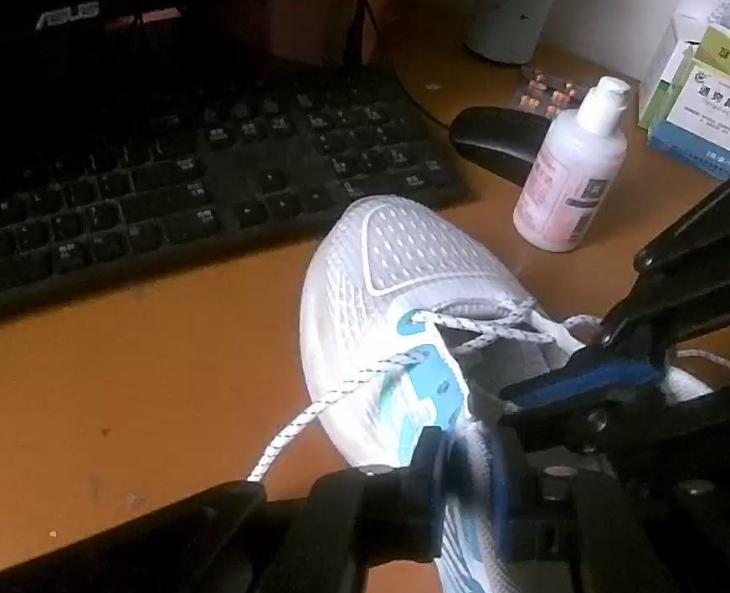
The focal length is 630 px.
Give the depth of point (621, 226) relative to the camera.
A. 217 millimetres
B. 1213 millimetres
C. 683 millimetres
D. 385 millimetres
D
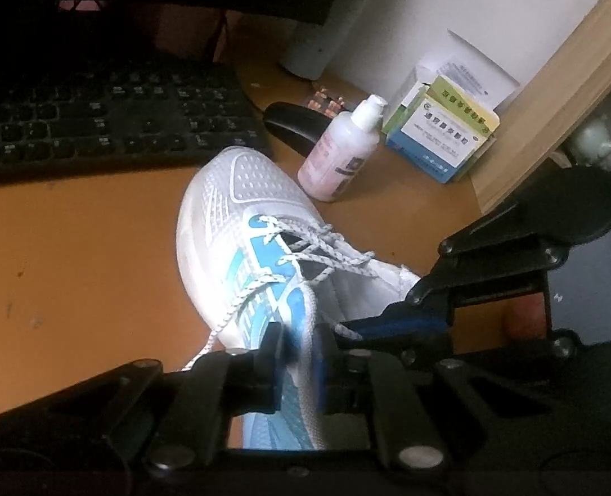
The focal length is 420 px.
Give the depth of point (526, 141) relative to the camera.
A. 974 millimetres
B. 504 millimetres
B
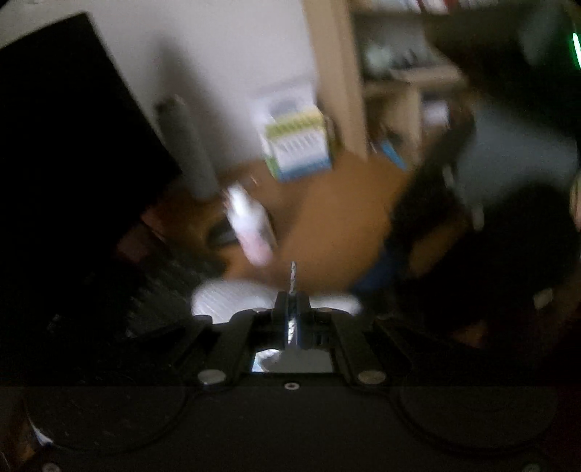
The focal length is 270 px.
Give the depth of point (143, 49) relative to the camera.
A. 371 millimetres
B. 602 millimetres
A
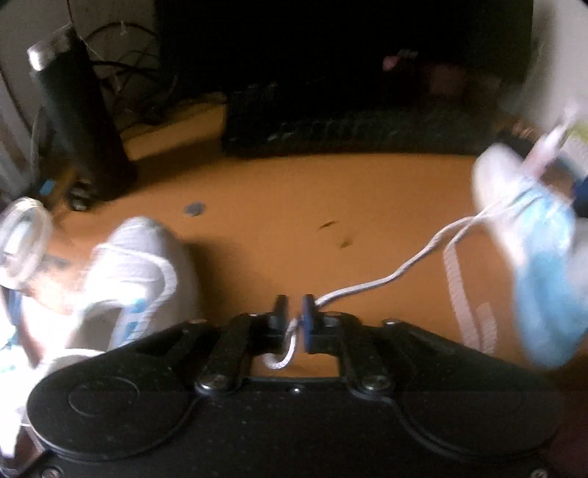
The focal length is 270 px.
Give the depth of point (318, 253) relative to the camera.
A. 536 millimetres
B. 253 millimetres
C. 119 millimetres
B
